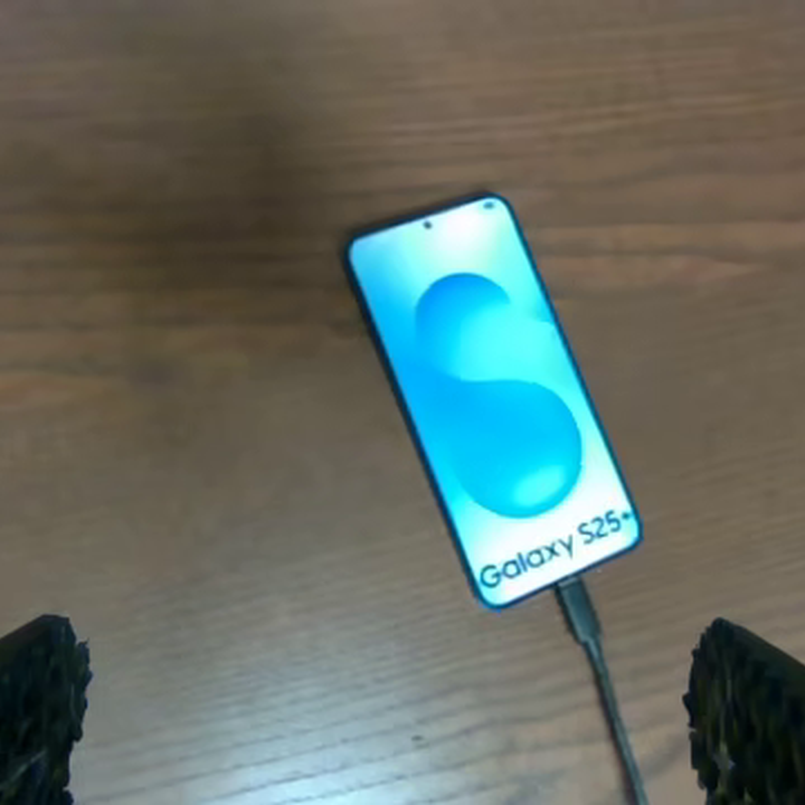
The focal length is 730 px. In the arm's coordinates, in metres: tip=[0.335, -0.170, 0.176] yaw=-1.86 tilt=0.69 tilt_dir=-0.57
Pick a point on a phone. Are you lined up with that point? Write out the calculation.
Phone: pixel (515, 450)
Going straight down, the gripper lands at: (280, 587)
Error right in the picture ~ 0.089 m
Error up in the picture ~ 0.054 m
Picture right, in the arm's axes = (cos(yaw), sin(yaw)) = (cos(-1.86), sin(-1.86)) = (-0.285, -0.958)
Picture up, in the arm's axes = (-sin(yaw), cos(yaw)) = (0.958, -0.285)
Move = error right * picture right + error up * picture up = 0.089 * (-0.285, -0.958) + 0.054 * (0.958, -0.285) = (0.026, -0.101) m
Goal = tip + move = (0.335, -0.170) + (0.026, -0.101) = (0.361, -0.271) m
Distance to move = sqrt(0.026**2 + (-0.101)**2) = 0.104 m
Lined up (within 0.02 m)? 0.104 >= 0.02, so no
